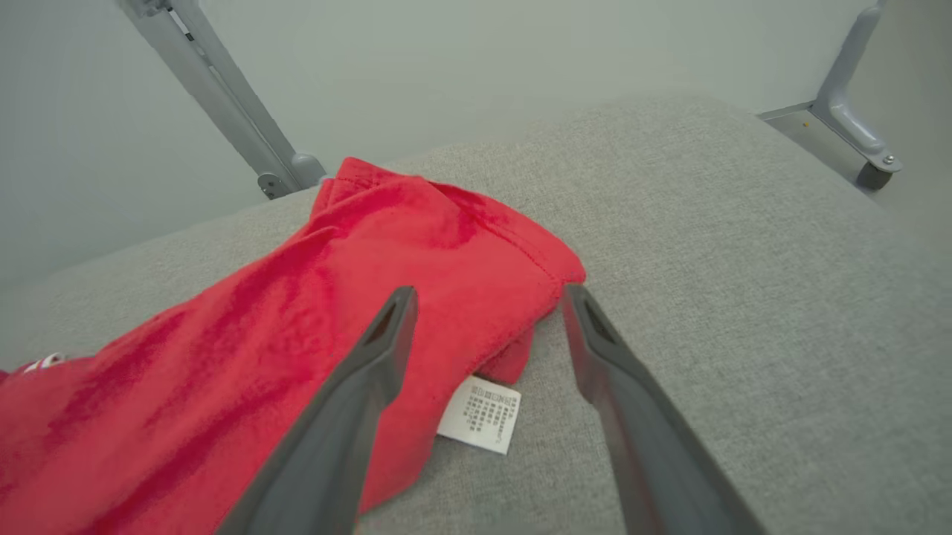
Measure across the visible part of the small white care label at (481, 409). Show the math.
Real size ≈ 2.7 cm
Edge pixels: (471, 445), (490, 382)
Apparent size = √((490 - 471)² + (445 - 382)²) = 66 px
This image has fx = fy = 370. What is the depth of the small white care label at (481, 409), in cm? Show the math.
Distance from the camera = focal length × real size / apparent size = 370 × 2.7 / 66 = 15.1 cm
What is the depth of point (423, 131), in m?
0.594
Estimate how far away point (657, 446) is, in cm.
6.3
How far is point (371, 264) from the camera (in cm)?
19.4
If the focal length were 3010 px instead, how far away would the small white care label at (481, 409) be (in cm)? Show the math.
Distance from the camera = focal length × real size / apparent size = 3010 × 2.7 / 66 = 123.1 cm
